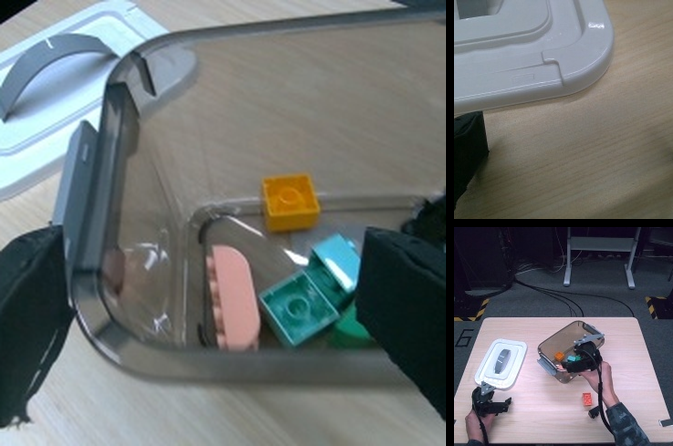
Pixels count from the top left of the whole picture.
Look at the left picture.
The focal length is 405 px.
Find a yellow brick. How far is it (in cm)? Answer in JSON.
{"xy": [290, 201], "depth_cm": 26.6}
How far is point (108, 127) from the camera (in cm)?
18.0
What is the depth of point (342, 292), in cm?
22.1
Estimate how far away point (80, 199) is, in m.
0.181
